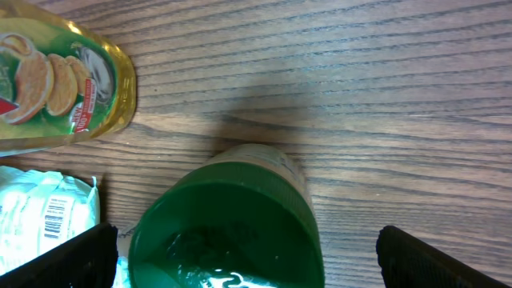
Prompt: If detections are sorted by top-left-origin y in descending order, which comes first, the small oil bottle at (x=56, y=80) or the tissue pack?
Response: The tissue pack

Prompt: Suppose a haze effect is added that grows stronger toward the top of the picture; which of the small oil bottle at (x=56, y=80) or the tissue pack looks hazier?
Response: The small oil bottle

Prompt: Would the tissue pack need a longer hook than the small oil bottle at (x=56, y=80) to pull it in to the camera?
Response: Yes

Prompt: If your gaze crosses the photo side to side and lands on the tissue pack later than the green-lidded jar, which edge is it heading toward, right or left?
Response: Left

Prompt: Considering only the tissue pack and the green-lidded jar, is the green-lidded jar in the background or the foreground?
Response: The foreground

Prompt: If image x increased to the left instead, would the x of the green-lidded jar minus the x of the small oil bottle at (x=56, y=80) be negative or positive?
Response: Negative

